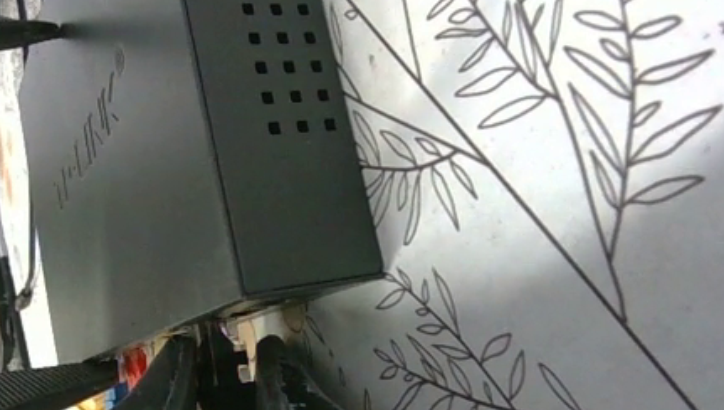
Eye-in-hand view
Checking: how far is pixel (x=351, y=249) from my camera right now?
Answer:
11.3 cm
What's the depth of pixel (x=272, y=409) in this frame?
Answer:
9.9 cm
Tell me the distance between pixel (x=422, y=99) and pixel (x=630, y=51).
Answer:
3.3 cm
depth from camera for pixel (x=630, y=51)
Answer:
7.9 cm
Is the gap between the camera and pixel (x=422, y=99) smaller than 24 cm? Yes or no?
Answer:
Yes
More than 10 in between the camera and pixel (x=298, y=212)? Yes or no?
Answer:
No
